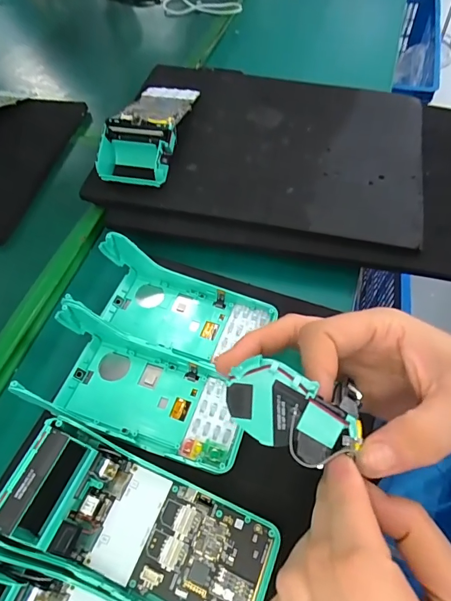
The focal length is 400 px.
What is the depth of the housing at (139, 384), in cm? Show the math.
Edge pixels: (64, 296), (226, 471)
Physical size: about 18.6 cm
Size in the image = sqrt((226 - 64)^2 + (471 - 296)^2) = 238 px
Depth = focal length * physical size / size in the image = 400 * 18.6 / 238 = 31.3 cm
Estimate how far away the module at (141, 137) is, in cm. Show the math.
Edge pixels: (161, 87), (123, 184)
Physical size: about 11.4 cm
Size in the image = sqrt((161 - 123)^2 + (184 - 87)^2) = 104 px
Depth = focal length * physical size / size in the image = 400 * 11.4 / 104 = 43.8 cm
